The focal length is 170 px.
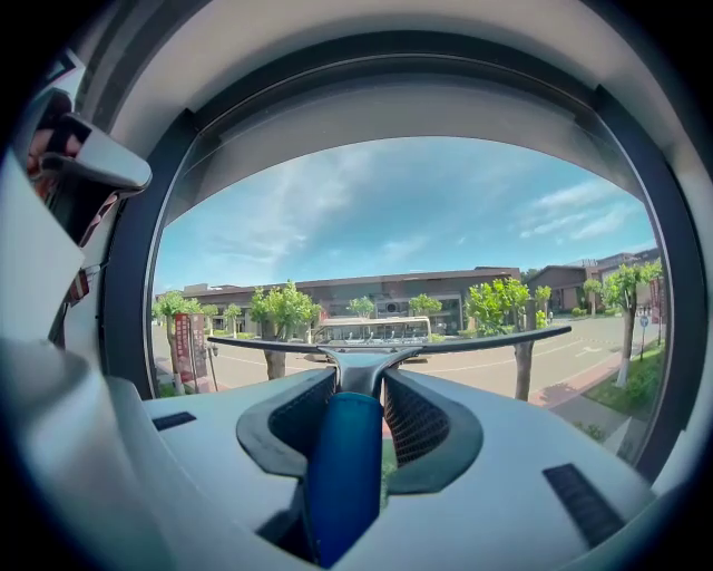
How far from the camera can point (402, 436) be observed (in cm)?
7.4

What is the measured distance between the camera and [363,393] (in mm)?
87

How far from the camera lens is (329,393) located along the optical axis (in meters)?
0.085

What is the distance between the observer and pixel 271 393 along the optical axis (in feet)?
0.192

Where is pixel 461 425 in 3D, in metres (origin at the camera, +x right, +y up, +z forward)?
(0.034, -0.046, 0.043)

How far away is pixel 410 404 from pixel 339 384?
4.3cm

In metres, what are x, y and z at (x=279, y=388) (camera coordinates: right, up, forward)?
(-0.037, -0.044, 0.063)

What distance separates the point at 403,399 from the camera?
0.075 meters

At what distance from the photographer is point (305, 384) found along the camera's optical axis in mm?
71

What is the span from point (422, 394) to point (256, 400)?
68 mm

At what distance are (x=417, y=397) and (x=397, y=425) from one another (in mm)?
34

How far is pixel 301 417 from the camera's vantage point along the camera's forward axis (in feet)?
0.203

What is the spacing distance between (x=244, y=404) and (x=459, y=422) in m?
0.079

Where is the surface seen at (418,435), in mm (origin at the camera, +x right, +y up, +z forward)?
(26, -69, 62)

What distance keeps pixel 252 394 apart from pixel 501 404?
102mm

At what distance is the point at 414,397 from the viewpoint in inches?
2.63

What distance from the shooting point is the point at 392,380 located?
85 millimetres

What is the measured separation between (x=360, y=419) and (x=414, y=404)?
31 mm
